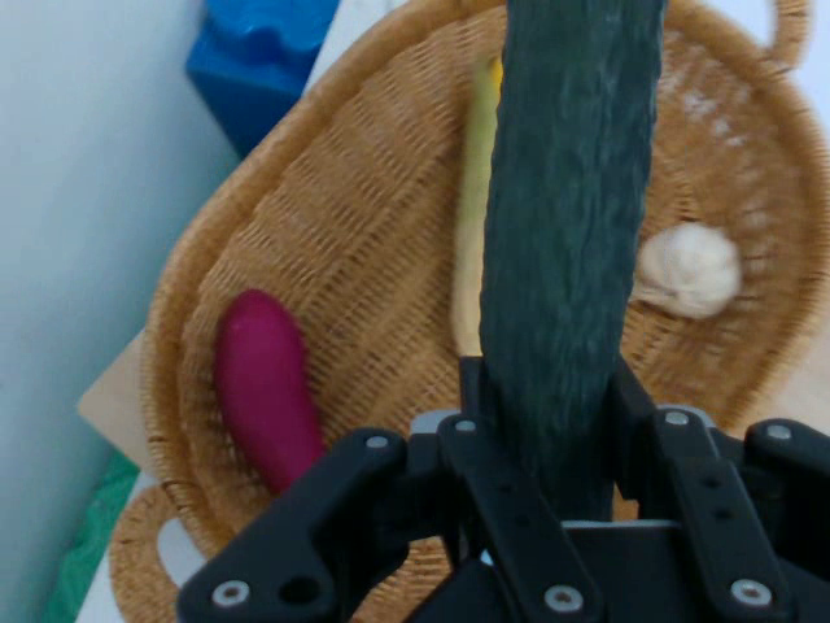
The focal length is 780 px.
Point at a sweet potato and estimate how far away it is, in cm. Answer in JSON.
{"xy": [267, 391], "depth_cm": 39.0}
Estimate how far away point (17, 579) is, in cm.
64.3
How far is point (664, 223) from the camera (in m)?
0.435
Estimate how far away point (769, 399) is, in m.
0.340
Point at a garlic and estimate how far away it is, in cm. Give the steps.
Position in the image: (687, 270)
Opposite edges: (678, 314), (701, 223)
Size in pixels = sqrt((701 - 678)**2 + (314 - 223)**2) = 94 px
True size ~ 4.7 cm
Distance from the camera = focal length * true size / size in pixels = 780 * 4.7 / 94 = 39.0 cm
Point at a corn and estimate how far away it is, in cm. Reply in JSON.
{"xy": [474, 235], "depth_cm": 39.8}
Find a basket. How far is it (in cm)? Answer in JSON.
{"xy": [350, 221], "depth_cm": 45.2}
